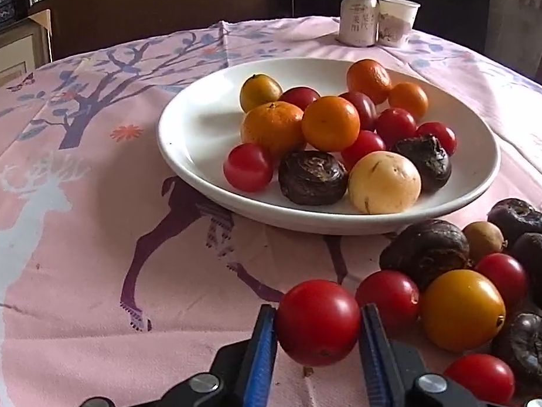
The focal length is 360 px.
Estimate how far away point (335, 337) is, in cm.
11.1
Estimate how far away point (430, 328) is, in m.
0.146
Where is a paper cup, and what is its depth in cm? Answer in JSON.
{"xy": [395, 14], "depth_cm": 52.2}
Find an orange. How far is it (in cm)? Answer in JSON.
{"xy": [329, 120], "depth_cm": 21.2}
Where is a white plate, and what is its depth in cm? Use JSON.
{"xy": [199, 128], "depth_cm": 27.1}
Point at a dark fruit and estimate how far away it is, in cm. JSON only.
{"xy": [531, 345], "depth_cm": 13.2}
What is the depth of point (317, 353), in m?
0.112
